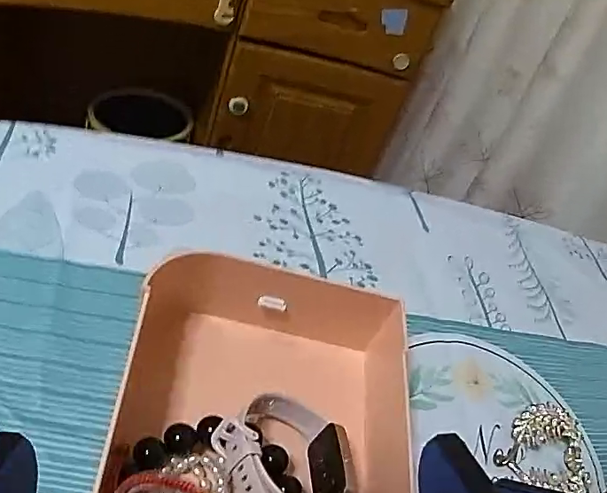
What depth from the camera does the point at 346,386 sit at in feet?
0.964

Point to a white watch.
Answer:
(296, 462)

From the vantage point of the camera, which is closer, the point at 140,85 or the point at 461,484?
the point at 461,484

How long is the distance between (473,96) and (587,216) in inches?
10.96

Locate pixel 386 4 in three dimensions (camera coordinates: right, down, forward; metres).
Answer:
(0.151, -0.410, 0.860)

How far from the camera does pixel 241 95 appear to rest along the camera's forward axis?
3.085ft

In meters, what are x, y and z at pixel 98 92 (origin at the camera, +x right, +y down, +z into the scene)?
(-0.457, -0.362, 1.156)

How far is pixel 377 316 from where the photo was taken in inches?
11.52

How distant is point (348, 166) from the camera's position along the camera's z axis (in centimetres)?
108.5

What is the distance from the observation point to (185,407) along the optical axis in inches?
9.90

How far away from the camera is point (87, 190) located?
33.7 cm

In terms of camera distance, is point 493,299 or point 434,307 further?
point 493,299

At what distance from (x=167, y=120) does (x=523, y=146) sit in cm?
79.2

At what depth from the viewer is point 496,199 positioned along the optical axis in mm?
760

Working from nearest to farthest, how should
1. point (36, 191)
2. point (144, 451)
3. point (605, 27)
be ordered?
point (144, 451) → point (36, 191) → point (605, 27)

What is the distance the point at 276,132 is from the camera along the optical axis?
3.295 feet

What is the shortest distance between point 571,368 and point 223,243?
0.903 ft

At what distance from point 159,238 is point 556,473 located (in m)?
0.291

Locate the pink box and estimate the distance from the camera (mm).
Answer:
(278, 307), 285 mm
